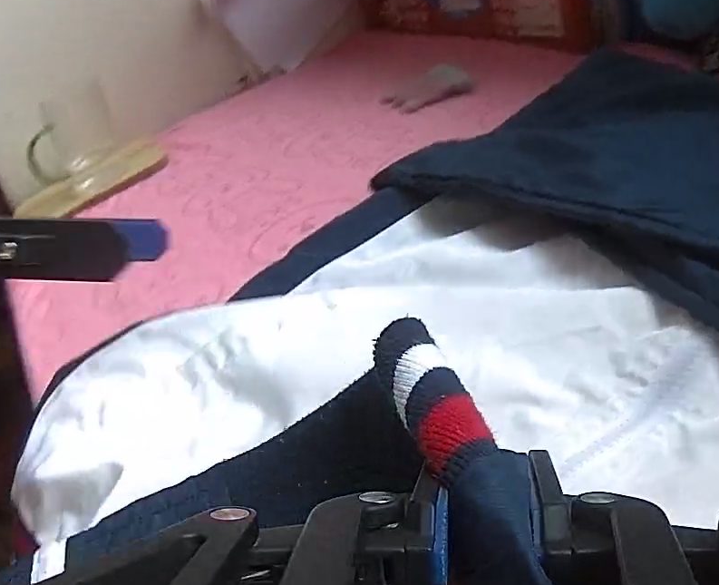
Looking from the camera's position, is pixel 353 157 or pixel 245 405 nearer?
pixel 245 405

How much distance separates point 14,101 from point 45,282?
277mm

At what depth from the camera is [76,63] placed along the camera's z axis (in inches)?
27.00

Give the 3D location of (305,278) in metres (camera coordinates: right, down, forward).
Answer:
(-0.029, -0.007, 0.364)

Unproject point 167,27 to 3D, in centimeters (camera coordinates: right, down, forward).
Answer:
(-23.3, -30.2, 73.0)

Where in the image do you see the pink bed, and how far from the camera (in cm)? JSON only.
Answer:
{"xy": [223, 154], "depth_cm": 61.5}

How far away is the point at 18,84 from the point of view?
658mm

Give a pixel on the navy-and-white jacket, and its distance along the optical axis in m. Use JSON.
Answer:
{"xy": [568, 336], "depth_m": 0.269}

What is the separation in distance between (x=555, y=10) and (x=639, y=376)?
1.543 ft

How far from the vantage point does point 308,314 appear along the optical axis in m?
0.325

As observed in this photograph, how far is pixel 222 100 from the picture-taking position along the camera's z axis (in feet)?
2.652

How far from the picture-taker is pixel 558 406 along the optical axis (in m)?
0.247

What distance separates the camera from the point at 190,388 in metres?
0.301

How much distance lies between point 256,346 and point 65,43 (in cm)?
54.6

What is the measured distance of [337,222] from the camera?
396 millimetres

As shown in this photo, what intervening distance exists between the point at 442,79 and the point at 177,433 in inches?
16.43

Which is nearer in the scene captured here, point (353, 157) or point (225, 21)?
point (353, 157)

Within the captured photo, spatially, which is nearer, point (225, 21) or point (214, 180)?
point (214, 180)

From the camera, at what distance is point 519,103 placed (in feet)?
1.694
